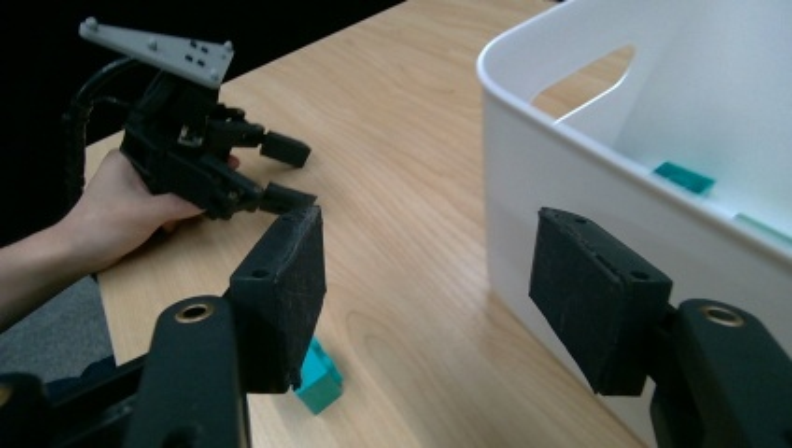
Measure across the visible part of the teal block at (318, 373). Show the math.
Real span ≈ 2.4 cm
Endpoints: (293, 392), (334, 362)
Span in pixels = √((334 - 293)² + (392 - 362)²) = 51 px
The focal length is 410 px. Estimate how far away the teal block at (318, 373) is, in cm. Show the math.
Depth = focal length · real span / span in pixels = 410 · 2.4 / 51 = 19.3 cm
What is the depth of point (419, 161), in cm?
35.5
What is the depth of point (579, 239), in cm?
8.4
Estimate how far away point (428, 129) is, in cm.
38.5
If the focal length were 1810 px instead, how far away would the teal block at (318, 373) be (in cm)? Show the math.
Depth = focal length · real span / span in pixels = 1810 · 2.4 / 51 = 85.2 cm
